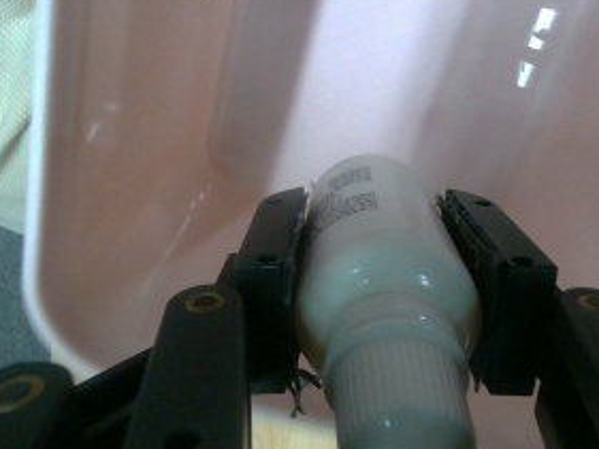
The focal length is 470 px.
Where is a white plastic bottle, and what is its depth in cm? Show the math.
Position in the image: (386, 294)
Edges: (297, 309), (478, 309)
Size in the image = 478 - 297 = 181 px
Real size ≈ 3.0 cm
Depth = focal length × real size / size in the image = 470 × 3.0 / 181 = 7.8 cm
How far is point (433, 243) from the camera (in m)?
0.08
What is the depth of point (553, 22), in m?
0.19
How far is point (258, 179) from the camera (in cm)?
21.8
